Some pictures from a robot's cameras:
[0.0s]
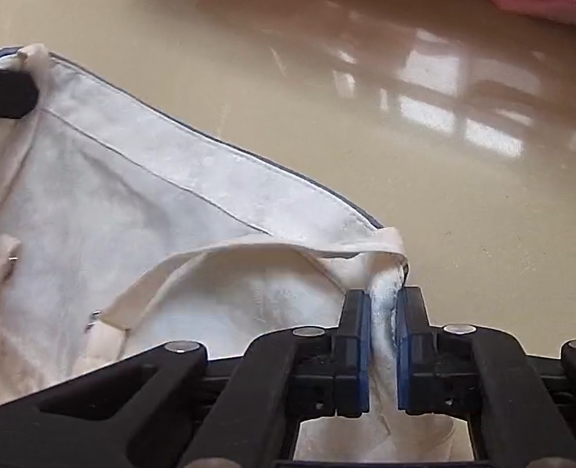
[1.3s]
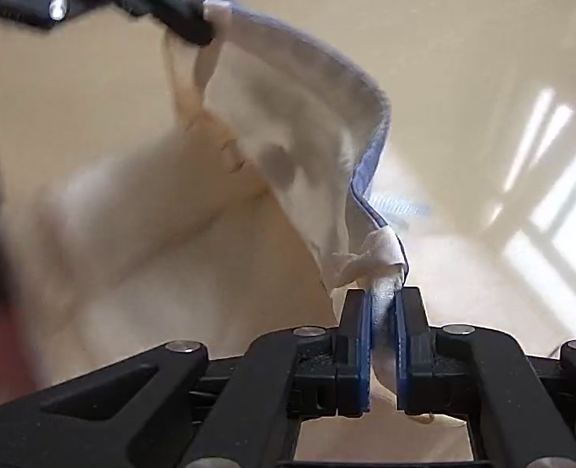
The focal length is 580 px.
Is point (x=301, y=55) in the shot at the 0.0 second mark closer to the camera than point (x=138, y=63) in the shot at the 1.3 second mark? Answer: yes
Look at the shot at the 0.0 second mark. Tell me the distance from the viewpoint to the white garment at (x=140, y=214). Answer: 20.3 cm
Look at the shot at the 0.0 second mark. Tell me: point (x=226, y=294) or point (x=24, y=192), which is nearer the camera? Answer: point (x=226, y=294)
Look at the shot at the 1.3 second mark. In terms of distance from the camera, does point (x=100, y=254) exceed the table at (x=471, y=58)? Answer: no
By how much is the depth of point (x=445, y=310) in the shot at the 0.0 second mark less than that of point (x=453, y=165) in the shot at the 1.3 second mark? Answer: 17.2 cm
